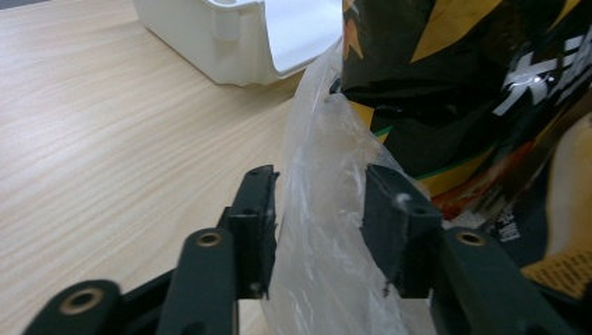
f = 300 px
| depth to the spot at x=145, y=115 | 238 millimetres |
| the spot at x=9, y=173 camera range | 189 millimetres |
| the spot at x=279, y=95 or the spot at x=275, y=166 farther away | the spot at x=279, y=95 |
